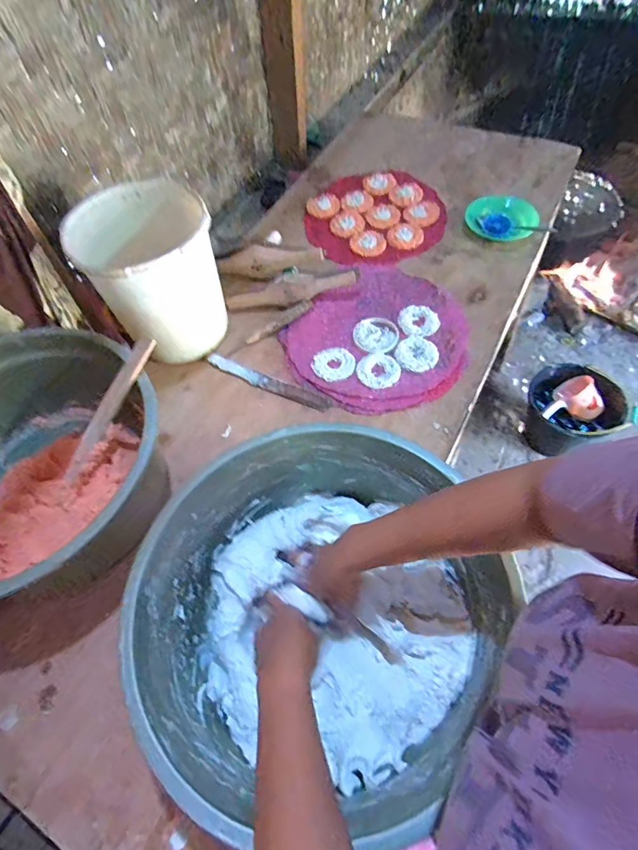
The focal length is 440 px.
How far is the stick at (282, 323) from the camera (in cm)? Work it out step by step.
Edge pixels: (246, 344), (311, 300)
Real size: about 16.1 cm
Apparent size = sqrt((311 - 246)^2 + (344 - 300)^2) = 78 px
Distance = focal length * real size / apparent size = 440 * 16.1 / 78 = 90.8 cm
